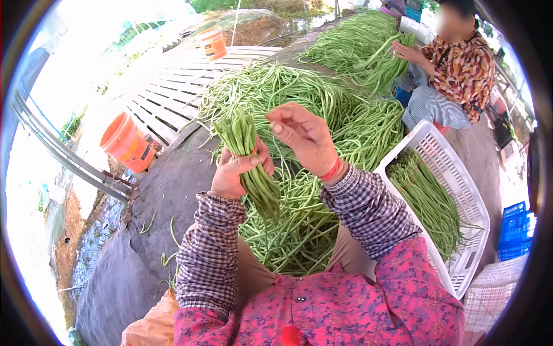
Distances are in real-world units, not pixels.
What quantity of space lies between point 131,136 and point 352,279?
1273mm

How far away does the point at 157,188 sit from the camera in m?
0.899

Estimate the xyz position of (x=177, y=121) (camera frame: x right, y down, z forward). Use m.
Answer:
(-0.731, -0.394, 1.200)

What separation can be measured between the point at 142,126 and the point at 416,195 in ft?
6.850

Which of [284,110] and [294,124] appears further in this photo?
[294,124]

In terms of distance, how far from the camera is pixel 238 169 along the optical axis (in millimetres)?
244

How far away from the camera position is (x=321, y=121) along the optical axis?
22.3 cm

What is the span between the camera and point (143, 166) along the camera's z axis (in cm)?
100.2

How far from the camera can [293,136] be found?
0.747 ft

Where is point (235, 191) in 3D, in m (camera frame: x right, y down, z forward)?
(-0.061, 0.034, 0.292)

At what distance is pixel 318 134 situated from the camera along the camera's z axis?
22.3 centimetres

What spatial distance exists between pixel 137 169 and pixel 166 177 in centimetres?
30.7

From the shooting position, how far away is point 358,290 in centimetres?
19.6

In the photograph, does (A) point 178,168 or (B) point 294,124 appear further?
(A) point 178,168

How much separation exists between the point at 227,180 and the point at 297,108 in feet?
0.471

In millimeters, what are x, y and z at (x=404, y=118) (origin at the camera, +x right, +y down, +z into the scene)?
(547, -217, 552)

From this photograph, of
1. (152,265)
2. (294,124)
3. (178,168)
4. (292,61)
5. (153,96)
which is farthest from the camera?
(153,96)

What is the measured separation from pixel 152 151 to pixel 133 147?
0.161m

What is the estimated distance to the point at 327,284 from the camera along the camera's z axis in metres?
0.248

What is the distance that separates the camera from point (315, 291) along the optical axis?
23.5cm

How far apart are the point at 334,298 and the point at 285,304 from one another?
7.6 centimetres

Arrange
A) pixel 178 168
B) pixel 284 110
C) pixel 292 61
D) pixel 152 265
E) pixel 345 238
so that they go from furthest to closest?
pixel 292 61 → pixel 178 168 → pixel 152 265 → pixel 345 238 → pixel 284 110

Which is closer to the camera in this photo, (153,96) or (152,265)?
(152,265)
